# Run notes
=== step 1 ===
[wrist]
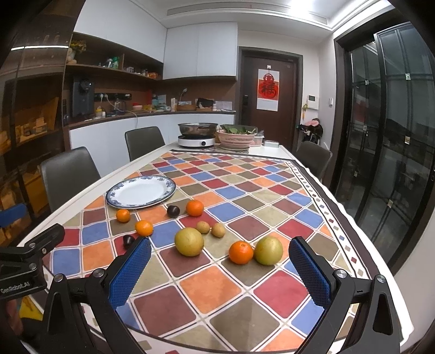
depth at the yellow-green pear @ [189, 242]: 24.8 centimetres
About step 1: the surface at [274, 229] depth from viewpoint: 34.1 centimetres
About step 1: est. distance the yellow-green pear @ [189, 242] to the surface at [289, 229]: 22.1 centimetres
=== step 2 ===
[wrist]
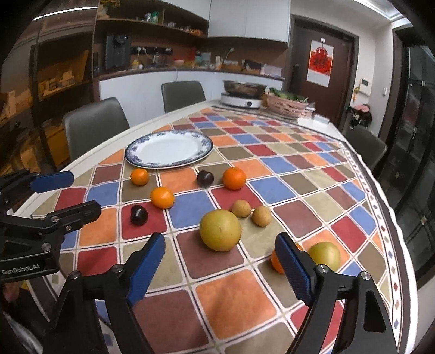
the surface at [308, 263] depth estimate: 7.6 centimetres
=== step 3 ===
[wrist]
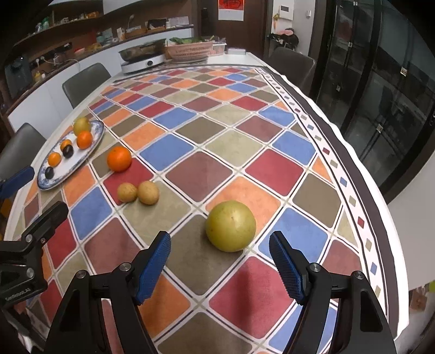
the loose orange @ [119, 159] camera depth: 20.7 centimetres
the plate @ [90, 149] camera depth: 24.7 centimetres
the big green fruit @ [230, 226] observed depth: 13.8 centimetres
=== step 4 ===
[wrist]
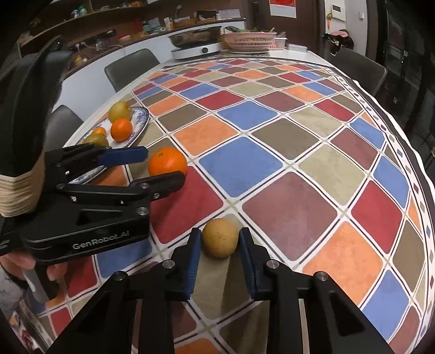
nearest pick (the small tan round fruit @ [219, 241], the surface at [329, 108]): The small tan round fruit @ [219, 241]
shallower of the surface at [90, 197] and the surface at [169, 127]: The surface at [90, 197]
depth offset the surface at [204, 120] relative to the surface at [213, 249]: 12.3 centimetres
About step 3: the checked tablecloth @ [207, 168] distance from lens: 22.7 centimetres
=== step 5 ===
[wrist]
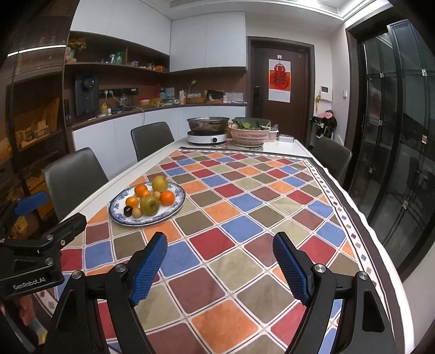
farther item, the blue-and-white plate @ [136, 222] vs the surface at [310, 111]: The surface at [310, 111]
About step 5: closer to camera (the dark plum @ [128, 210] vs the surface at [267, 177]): The dark plum @ [128, 210]
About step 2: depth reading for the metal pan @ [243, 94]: 80.4 centimetres
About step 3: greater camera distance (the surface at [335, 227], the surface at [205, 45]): The surface at [205, 45]
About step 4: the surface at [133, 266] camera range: 12.3 centimetres
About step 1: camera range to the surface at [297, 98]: 206.8 centimetres
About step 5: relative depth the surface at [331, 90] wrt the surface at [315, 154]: 81.9 centimetres
